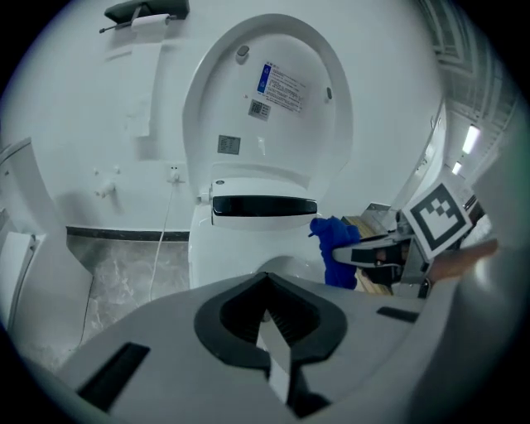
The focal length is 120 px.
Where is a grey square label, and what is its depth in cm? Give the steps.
Location: (229, 146)
Opposite edges: (217, 143), (240, 145)
Size in the image = √((240 - 217)² + (145 - 143)²) = 23 px
Physical size ≈ 5.0 cm
Depth = focal length · physical size / size in the image = 120 · 5.0 / 23 = 26.1 cm
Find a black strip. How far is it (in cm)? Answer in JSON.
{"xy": [262, 205], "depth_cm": 28.5}
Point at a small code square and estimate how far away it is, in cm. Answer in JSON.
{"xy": [257, 110], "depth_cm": 24.3}
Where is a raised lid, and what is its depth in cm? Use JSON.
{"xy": [265, 157], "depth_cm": 30.5}
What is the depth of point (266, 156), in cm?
30.4
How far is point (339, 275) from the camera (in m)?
0.17
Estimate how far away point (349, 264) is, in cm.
17.0
